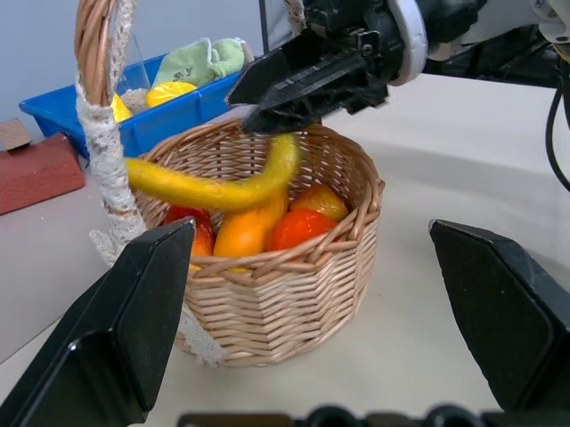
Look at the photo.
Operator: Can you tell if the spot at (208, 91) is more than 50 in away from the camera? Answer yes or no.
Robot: No
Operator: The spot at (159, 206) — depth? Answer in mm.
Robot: 307
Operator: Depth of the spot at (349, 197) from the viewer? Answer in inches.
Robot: 11.5
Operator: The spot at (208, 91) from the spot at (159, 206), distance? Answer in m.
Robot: 0.309
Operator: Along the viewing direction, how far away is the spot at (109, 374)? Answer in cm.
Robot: 6.1
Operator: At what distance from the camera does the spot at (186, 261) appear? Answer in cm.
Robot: 9.7
